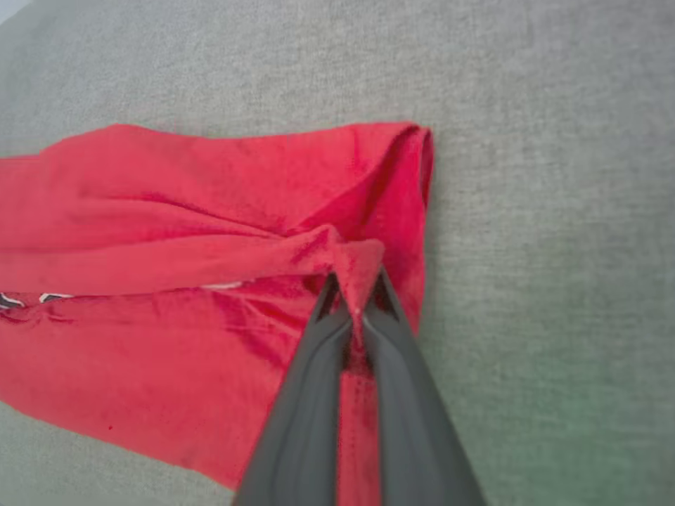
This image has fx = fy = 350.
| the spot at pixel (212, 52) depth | 6.9 in |
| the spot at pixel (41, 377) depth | 7.7 in |
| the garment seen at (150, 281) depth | 6.1 in |
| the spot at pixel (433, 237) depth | 4.4 in |
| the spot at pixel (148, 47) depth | 8.0 in |
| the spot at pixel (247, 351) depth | 5.3 in |
